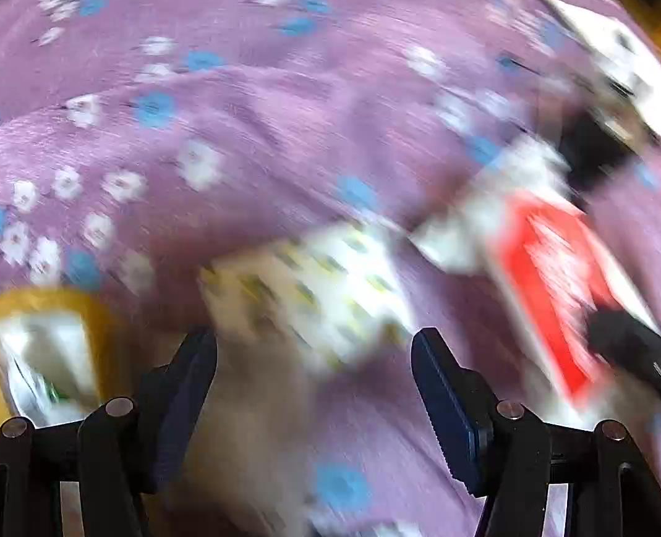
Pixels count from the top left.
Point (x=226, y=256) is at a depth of 160 millimeters.
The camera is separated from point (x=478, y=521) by 136 millimeters.
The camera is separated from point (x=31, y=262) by 144 millimeters.
